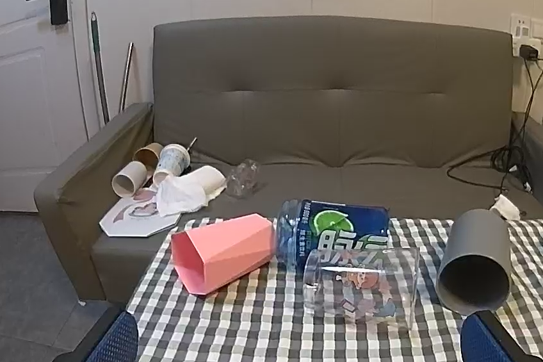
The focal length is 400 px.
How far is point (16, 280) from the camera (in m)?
1.126
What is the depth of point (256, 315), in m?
0.349
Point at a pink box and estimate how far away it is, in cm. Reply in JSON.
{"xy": [211, 257], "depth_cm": 34.5}
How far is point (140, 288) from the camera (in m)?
0.375
